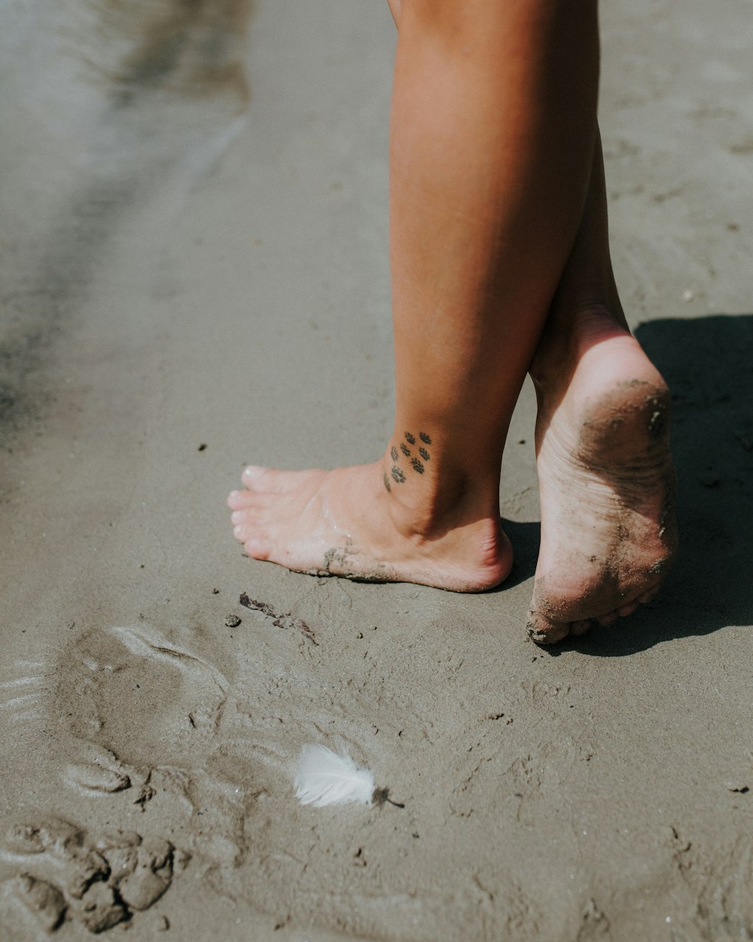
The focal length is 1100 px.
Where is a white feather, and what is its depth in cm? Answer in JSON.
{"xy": [331, 778], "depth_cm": 85.0}
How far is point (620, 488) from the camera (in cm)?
83.6
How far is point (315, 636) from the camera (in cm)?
96.8
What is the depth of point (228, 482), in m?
1.15
